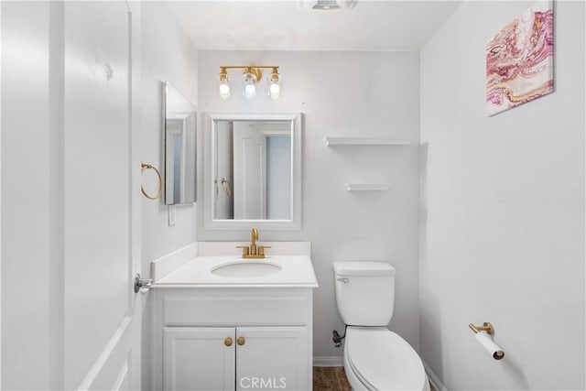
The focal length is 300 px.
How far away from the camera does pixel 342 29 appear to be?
1.84m

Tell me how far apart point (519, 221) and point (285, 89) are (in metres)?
1.58

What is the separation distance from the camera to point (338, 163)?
2.12 metres

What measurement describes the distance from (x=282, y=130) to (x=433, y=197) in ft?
3.60

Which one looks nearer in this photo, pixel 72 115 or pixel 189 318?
pixel 72 115

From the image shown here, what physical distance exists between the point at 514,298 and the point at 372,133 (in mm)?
1292

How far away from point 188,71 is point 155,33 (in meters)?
0.46

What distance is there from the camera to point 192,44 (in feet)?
6.55

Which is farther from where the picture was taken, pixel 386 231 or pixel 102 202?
pixel 386 231

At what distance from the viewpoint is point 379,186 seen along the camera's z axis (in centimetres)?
205

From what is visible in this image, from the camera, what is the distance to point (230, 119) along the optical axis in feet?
6.88

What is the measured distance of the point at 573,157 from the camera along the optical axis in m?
0.97

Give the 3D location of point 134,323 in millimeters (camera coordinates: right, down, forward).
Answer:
(-487, 393, 922)

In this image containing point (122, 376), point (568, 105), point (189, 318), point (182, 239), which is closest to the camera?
point (122, 376)

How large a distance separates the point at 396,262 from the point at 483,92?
1.20 meters

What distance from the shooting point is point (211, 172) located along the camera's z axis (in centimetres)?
211

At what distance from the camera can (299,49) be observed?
2.09 metres

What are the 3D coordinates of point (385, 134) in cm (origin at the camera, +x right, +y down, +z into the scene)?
(65, -43, 213)

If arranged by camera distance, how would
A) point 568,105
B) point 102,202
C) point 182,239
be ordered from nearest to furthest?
point 102,202 < point 568,105 < point 182,239

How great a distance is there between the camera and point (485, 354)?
141cm

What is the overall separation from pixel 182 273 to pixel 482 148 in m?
1.65

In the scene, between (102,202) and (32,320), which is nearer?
(32,320)

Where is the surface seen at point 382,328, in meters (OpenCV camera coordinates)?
(0.56, 0.84, 1.89)
